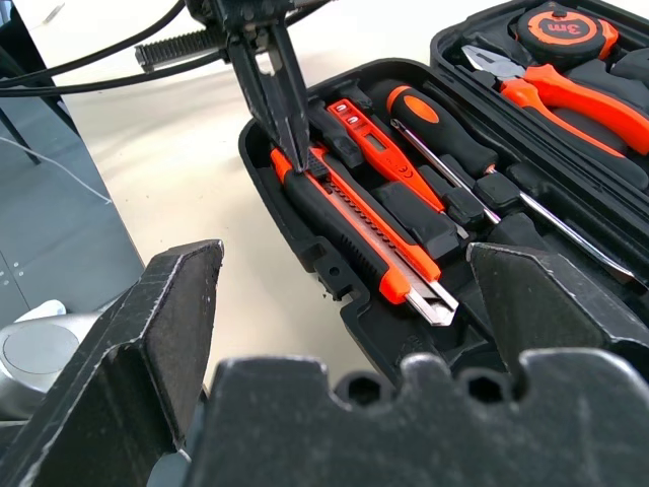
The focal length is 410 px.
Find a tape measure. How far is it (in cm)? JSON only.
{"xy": [564, 38], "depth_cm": 27.1}
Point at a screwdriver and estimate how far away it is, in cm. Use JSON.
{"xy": [335, 203], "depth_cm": 20.9}
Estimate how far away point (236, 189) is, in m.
0.258
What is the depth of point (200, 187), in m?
0.262
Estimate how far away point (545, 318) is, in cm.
7.1
